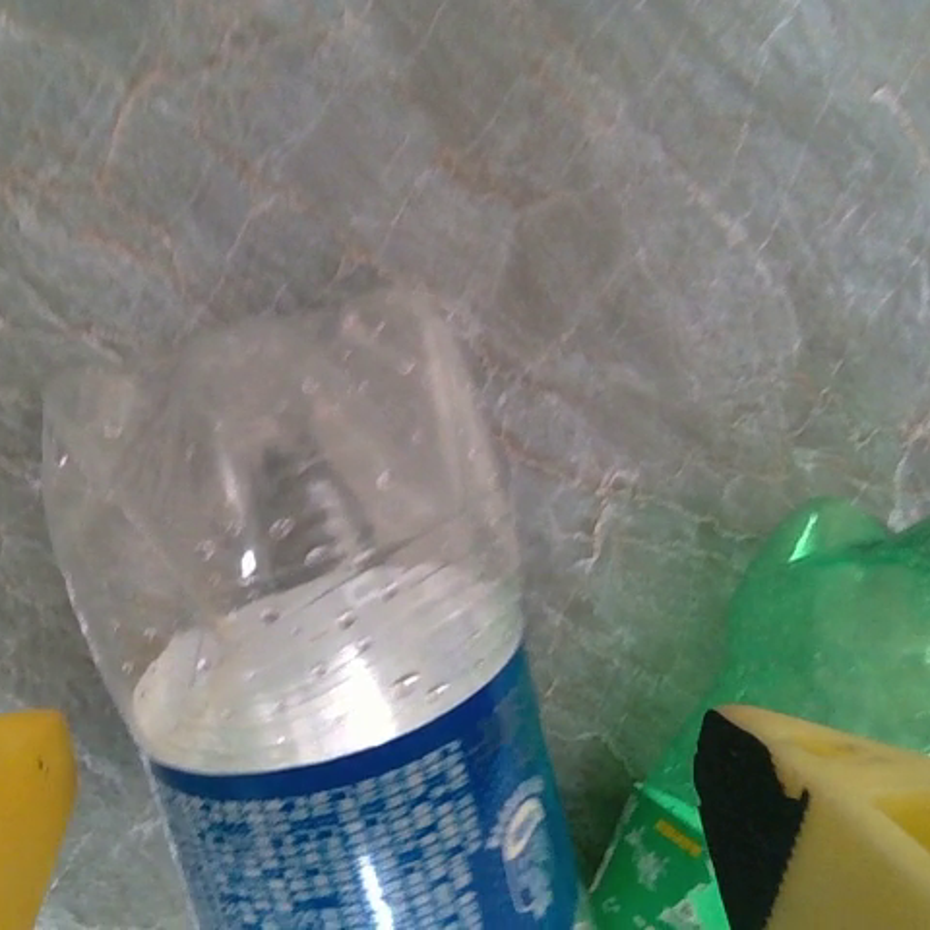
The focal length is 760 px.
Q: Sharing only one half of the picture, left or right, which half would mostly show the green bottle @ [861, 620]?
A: right
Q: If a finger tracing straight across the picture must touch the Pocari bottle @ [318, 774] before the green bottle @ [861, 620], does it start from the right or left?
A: left
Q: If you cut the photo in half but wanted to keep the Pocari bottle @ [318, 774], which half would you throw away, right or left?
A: right
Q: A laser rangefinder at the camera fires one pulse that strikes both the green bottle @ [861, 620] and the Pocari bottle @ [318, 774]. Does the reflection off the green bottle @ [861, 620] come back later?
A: yes
